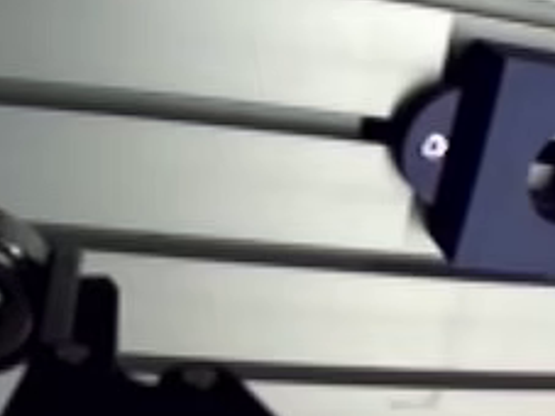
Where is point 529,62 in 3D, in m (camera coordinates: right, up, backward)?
(0.083, 0.046, -0.296)

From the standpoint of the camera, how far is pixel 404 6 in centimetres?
30.6

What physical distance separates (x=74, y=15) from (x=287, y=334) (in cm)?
14.2

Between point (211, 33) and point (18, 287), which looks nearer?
point (18, 287)

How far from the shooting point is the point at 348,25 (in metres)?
0.30

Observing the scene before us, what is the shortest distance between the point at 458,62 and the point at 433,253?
0.07 m

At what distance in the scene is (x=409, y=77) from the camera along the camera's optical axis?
1.037 feet

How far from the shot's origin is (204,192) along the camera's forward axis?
320mm

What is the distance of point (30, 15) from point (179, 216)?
0.281 feet

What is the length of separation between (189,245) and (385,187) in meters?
0.07

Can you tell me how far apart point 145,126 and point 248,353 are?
98 millimetres

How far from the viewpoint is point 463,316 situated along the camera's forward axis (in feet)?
1.19

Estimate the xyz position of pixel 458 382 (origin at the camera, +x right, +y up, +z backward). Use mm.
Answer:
(76, -72, -380)

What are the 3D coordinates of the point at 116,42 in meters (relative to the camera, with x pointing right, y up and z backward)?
(-0.051, 0.053, -0.292)

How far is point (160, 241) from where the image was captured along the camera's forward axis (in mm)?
330

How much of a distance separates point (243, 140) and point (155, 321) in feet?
0.24

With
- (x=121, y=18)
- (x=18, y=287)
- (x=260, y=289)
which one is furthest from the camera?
(x=260, y=289)

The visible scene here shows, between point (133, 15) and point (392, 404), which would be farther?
point (392, 404)

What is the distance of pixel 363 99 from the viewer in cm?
31.6

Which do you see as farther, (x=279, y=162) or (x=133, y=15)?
(x=279, y=162)

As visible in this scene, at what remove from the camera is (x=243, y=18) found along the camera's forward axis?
0.30 metres

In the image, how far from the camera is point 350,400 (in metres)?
0.37

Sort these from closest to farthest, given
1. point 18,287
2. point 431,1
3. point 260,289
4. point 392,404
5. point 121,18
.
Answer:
point 18,287 → point 121,18 → point 431,1 → point 260,289 → point 392,404
